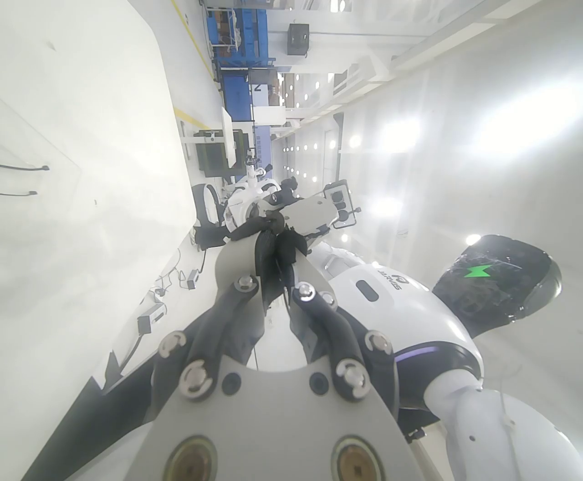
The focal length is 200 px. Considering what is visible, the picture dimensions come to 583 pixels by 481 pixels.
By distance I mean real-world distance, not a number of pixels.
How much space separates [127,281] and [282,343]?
318mm

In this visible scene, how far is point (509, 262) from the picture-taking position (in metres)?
0.463

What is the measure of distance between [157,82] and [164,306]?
167.2 centimetres

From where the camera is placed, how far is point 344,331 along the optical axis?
0.237ft

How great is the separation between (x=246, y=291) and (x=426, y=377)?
1.436 ft

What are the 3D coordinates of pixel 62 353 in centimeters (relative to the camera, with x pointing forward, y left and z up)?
(24.9, 26.7, -14.0)

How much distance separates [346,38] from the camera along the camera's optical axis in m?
4.267

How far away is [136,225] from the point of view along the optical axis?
0.426 m

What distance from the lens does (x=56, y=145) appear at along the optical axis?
0.267m

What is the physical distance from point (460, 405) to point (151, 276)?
60.6 centimetres

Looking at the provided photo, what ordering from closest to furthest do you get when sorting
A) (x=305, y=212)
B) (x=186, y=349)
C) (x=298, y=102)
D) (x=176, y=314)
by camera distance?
1. (x=186, y=349)
2. (x=305, y=212)
3. (x=176, y=314)
4. (x=298, y=102)

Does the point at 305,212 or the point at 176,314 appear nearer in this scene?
the point at 305,212

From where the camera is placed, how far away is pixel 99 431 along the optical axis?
0.395 metres

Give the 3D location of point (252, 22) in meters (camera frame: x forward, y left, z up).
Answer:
(4.069, 0.566, 4.331)

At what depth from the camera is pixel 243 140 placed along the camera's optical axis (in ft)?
9.933

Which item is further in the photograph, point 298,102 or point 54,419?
point 298,102

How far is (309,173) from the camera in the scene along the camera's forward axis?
7213 mm

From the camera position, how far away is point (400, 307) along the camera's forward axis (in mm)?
397

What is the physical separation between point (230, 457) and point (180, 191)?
75.2 cm

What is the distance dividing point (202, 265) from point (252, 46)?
4.680 meters

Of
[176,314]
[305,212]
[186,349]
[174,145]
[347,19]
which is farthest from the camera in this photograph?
[347,19]

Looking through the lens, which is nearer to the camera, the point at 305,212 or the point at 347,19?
the point at 305,212

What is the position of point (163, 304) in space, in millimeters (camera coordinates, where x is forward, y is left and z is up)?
(1737, 997, -560)
